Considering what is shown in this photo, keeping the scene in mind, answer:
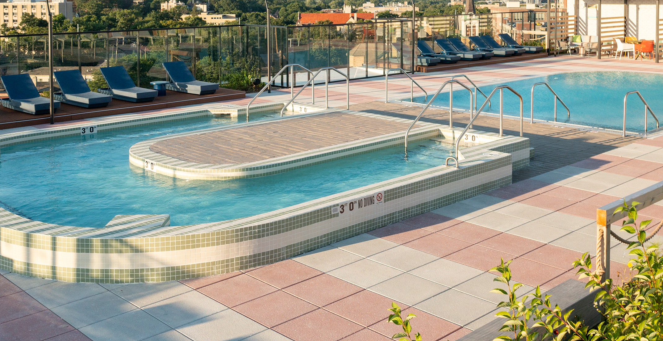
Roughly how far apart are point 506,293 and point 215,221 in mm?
4466

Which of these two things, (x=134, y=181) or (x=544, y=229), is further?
(x=134, y=181)

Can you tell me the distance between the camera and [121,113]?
13.2 m

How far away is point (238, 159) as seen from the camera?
8629mm

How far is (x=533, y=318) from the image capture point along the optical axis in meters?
3.37

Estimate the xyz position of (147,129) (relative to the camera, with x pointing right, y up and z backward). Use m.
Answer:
(-3.26, 0.73, -11.97)

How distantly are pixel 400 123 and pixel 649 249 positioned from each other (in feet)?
25.0

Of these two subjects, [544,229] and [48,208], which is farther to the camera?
[48,208]

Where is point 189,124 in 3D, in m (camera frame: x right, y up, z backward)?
(-2.58, 0.84, -12.29)

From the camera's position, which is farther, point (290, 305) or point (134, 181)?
point (134, 181)

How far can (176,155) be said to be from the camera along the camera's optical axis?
8.97 metres

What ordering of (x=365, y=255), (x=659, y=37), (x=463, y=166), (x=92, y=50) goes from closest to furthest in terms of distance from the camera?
(x=365, y=255) < (x=463, y=166) < (x=92, y=50) < (x=659, y=37)

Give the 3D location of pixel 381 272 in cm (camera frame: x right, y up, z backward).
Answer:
(43, -86, -561)

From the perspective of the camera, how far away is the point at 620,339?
113 inches

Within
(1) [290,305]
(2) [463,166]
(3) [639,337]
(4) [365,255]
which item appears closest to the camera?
(3) [639,337]

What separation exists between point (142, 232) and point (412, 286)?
2.37m

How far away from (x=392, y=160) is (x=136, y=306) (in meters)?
4.92

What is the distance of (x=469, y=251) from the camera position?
600 cm

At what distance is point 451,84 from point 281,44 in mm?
9067

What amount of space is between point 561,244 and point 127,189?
16.8 ft

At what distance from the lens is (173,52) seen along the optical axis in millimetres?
16199

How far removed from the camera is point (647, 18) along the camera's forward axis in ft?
77.8

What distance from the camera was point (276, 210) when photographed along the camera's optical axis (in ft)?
21.0
